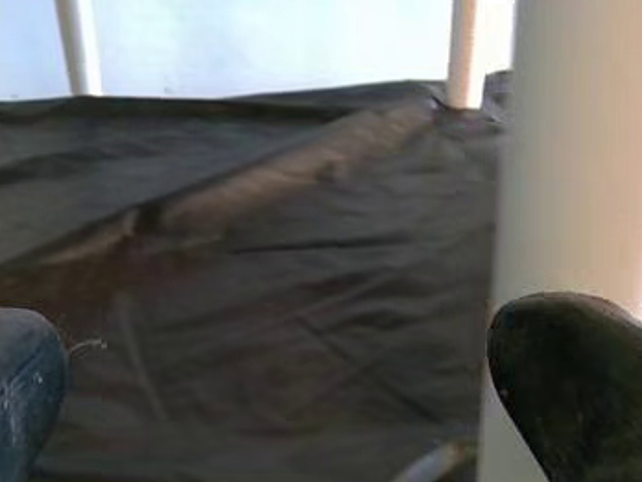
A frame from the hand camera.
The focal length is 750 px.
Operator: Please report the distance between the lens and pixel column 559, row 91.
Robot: 4.6 inches
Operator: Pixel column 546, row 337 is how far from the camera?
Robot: 3.6 inches
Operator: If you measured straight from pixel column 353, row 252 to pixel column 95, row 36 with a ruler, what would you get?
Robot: 16.8 inches
